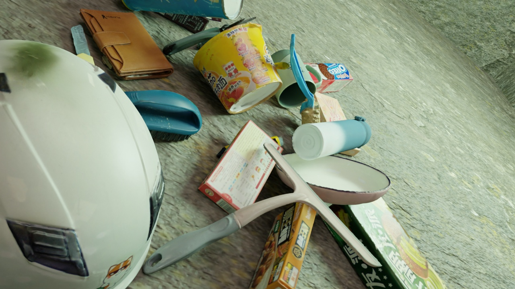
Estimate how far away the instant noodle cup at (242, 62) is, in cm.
65.0
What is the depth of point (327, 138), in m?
0.677
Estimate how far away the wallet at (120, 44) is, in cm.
59.3
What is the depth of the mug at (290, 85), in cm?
79.0
